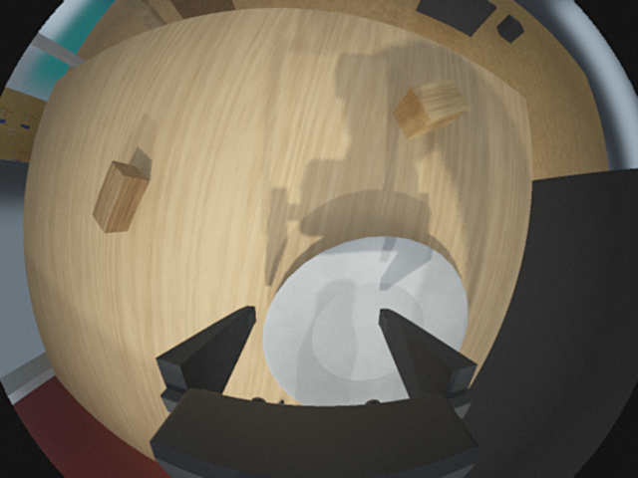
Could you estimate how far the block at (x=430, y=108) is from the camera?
about 12.9 cm

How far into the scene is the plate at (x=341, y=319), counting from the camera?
about 18.9 cm

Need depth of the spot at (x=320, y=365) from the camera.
about 19.3 cm

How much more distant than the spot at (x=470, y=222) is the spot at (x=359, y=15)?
about 77.0 cm

